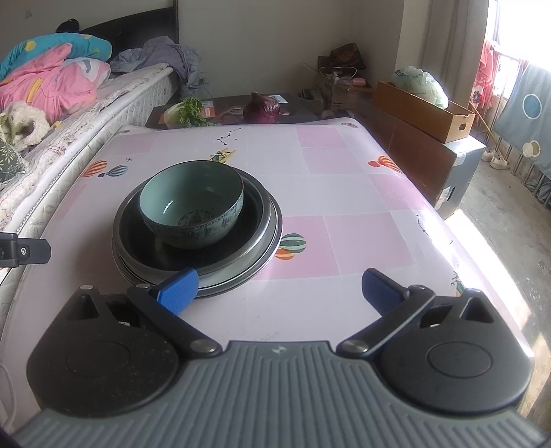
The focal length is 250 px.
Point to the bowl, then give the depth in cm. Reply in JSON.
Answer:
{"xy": [193, 210], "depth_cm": 31.1}

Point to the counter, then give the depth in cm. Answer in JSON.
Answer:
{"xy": [344, 179], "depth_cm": 42.6}

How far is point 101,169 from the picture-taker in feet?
1.414

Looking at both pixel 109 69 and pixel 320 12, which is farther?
pixel 320 12

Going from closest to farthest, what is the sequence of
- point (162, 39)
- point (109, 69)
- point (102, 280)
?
point (102, 280), point (109, 69), point (162, 39)

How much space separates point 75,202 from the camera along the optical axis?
1.149 feet

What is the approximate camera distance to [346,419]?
0.034 meters

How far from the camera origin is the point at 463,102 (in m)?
1.079

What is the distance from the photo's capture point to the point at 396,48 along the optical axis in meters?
1.205

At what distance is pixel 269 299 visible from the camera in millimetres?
253

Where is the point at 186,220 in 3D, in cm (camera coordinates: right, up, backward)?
(-11.4, -1.3, -30.5)

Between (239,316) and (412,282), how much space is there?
7.86 inches

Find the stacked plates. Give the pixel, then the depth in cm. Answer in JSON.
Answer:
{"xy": [265, 237], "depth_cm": 25.5}

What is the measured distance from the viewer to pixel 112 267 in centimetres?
26.4

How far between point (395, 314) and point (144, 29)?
2.105 m

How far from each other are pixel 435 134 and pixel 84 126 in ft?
3.864

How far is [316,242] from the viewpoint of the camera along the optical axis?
1.035 feet

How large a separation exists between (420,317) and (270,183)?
0.354 metres

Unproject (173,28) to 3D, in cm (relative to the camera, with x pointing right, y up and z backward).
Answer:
(-76.1, 130.3, -140.7)

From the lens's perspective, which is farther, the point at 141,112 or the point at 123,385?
the point at 141,112
